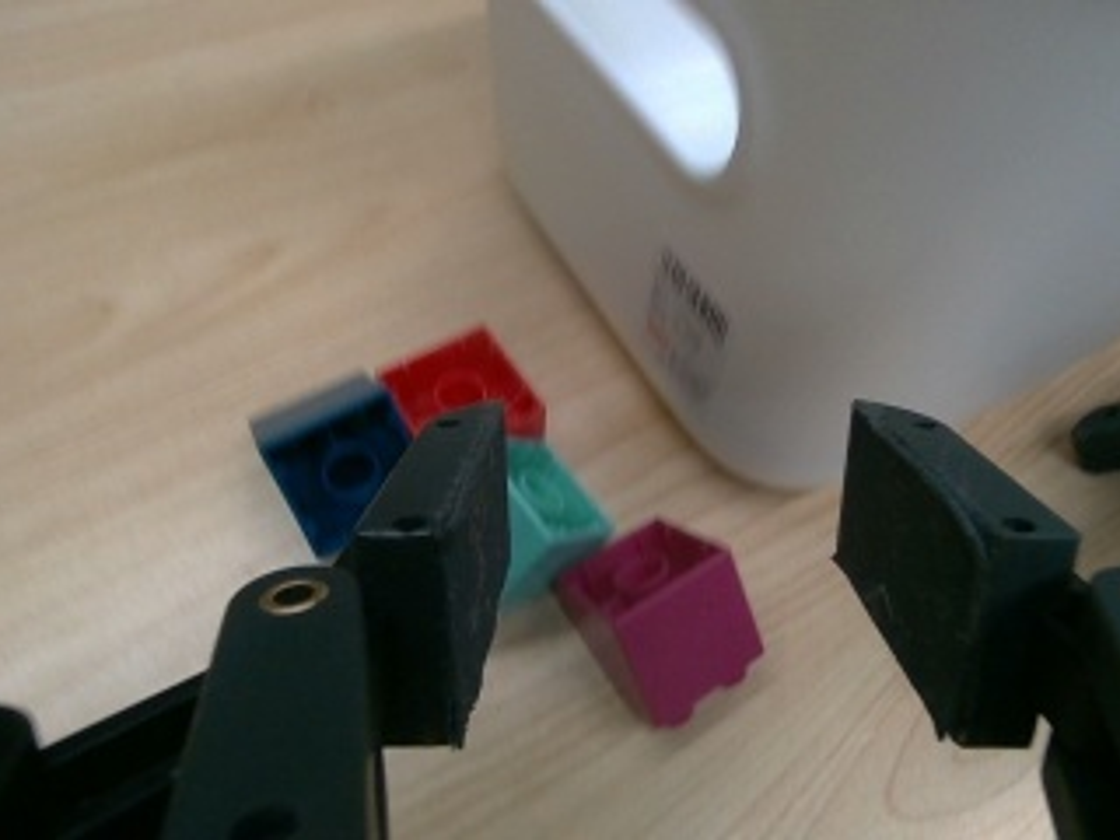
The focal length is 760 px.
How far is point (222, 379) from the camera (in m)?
0.209
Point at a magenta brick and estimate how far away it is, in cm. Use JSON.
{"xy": [666, 614], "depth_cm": 16.0}
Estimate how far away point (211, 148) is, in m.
0.255
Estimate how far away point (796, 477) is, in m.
0.191
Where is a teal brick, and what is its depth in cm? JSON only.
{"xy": [551, 509], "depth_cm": 17.9}
